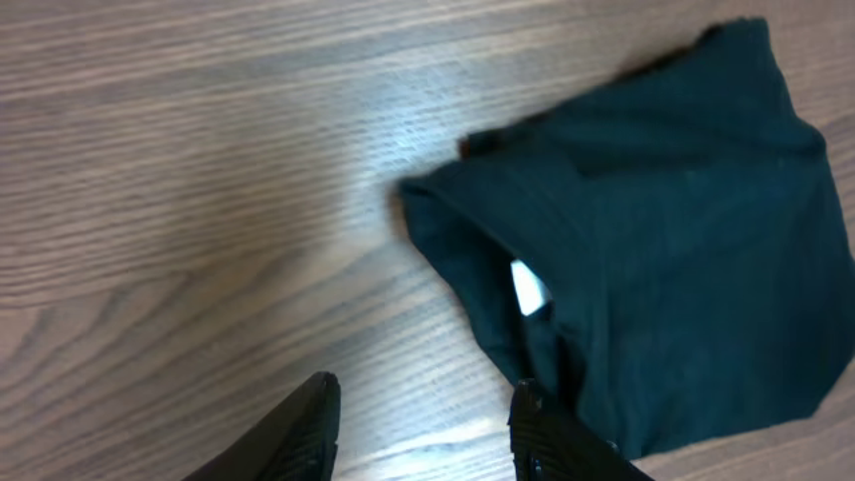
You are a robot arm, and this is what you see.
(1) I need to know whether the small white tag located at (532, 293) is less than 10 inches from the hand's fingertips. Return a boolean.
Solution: true
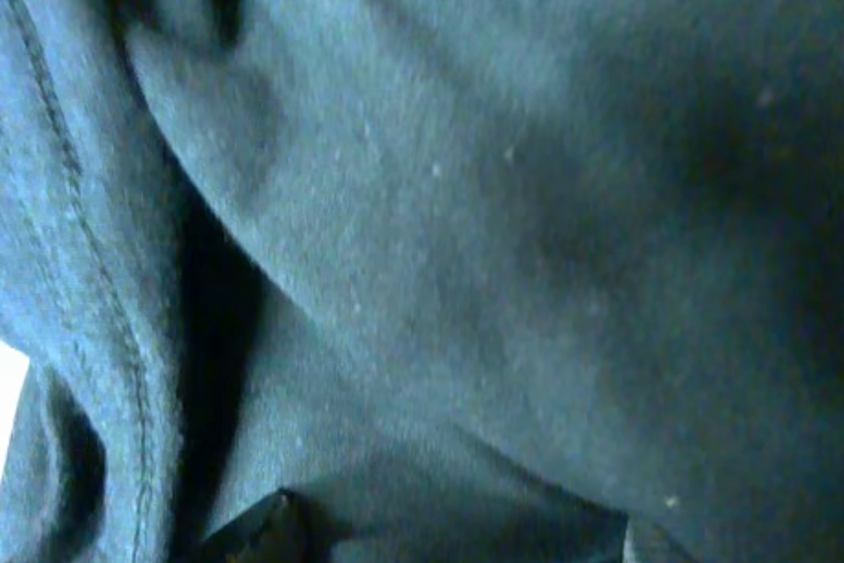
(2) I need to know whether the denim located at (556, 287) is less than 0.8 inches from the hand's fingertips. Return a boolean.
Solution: false
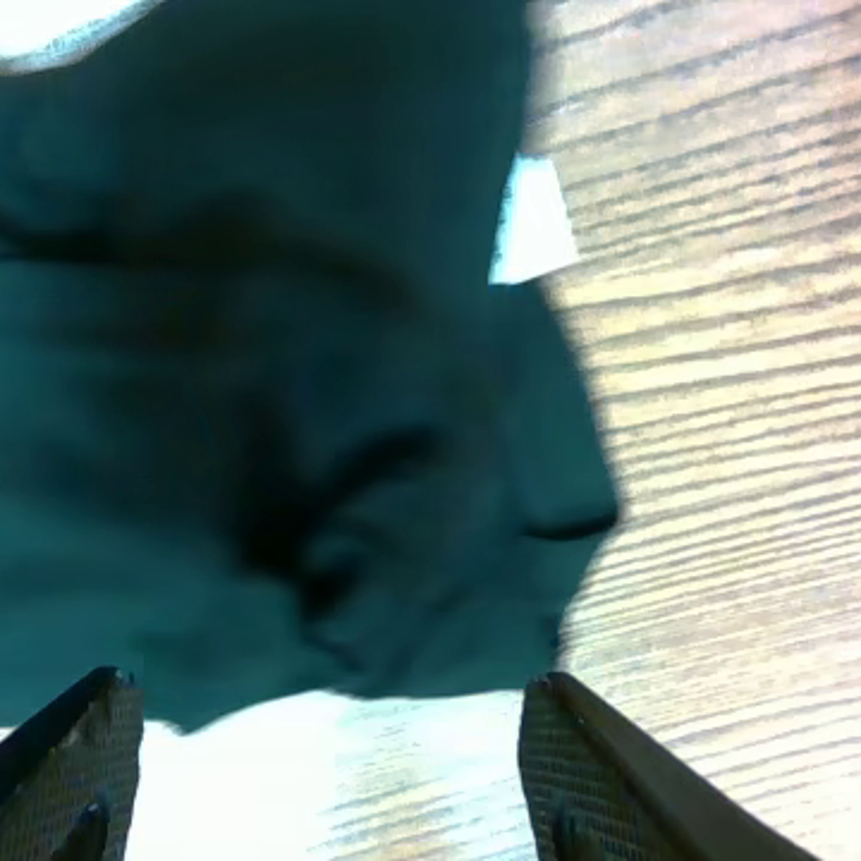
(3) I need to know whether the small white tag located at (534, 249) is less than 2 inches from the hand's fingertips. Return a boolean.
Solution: false
